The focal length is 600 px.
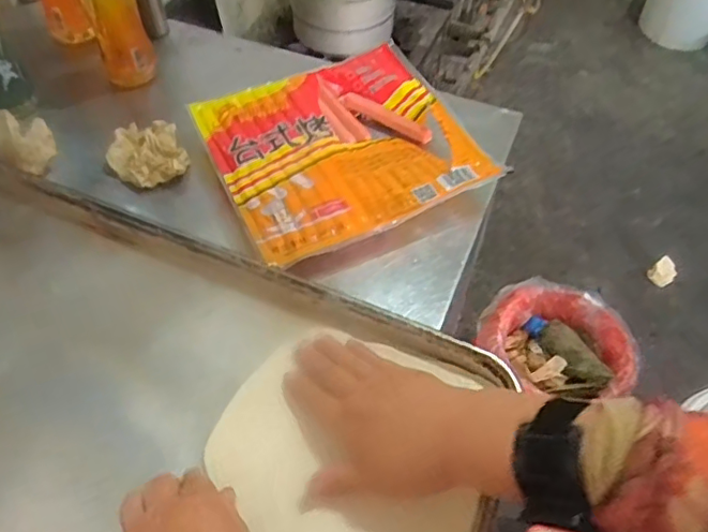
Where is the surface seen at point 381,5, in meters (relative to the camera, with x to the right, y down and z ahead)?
(0.063, -0.597, 1.383)

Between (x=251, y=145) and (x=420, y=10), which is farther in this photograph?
(x=420, y=10)

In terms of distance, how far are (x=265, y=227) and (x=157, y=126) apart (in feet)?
0.757

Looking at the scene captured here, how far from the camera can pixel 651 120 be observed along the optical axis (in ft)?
6.084

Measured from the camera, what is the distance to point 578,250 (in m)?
1.645

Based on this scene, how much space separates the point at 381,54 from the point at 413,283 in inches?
12.83

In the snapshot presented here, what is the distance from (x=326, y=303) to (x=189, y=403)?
0.136m

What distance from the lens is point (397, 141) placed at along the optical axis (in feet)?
2.355

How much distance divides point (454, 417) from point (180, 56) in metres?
0.696

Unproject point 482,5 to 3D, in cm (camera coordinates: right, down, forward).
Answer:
(38.0, -77.0, 179.3)

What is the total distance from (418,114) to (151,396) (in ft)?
1.535

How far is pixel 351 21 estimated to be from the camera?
1.385 meters

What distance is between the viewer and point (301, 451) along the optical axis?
1.456 feet

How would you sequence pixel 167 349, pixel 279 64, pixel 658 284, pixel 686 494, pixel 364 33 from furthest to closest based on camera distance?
pixel 658 284 → pixel 364 33 → pixel 279 64 → pixel 167 349 → pixel 686 494

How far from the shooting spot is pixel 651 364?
58.83 inches

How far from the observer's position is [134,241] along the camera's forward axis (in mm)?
551

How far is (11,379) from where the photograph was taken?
47.6 centimetres

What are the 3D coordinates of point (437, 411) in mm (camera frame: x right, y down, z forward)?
(51, 89, 370)

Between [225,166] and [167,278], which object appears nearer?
[167,278]

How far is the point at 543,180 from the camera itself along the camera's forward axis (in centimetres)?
180.9

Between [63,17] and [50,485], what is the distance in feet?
2.224

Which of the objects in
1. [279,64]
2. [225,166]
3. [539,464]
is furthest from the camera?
[279,64]

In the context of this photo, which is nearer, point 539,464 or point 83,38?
point 539,464
